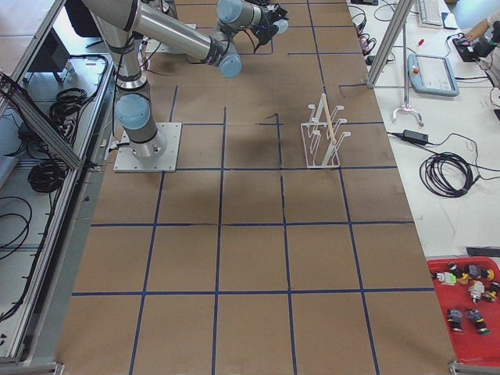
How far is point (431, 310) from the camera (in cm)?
91.1
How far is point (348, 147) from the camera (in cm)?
122.4
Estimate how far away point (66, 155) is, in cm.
187.6
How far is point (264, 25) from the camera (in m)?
1.022
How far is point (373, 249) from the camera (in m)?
1.008
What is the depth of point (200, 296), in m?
0.939
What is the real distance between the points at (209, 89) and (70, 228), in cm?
134.8
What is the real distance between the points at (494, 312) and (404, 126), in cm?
82.2
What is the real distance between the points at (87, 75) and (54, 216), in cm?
129.8
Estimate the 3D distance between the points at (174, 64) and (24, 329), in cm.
158.4
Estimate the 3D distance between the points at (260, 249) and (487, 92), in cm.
145.1
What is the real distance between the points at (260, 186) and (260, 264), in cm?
30.7
